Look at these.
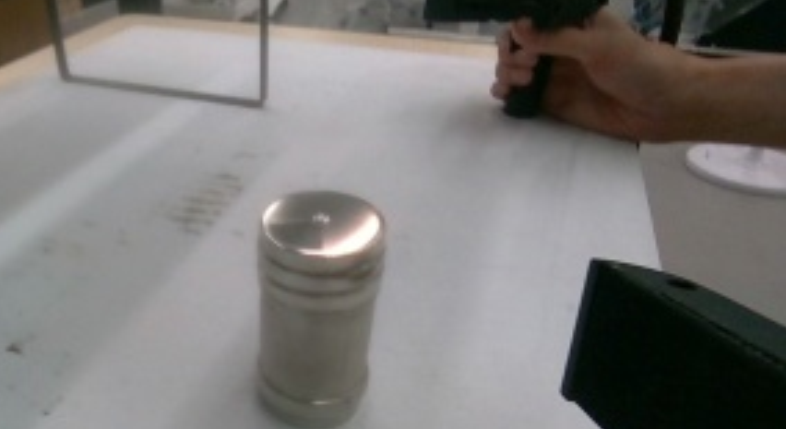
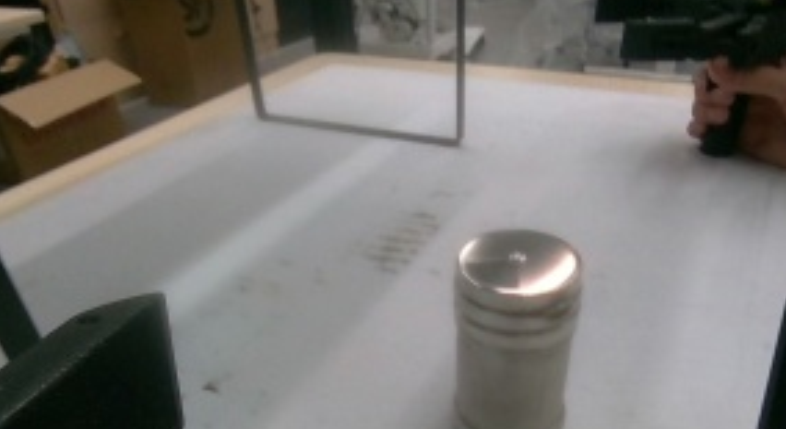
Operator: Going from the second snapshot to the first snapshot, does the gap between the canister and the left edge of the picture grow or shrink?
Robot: Shrink
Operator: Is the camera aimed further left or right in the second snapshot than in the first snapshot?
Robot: Left
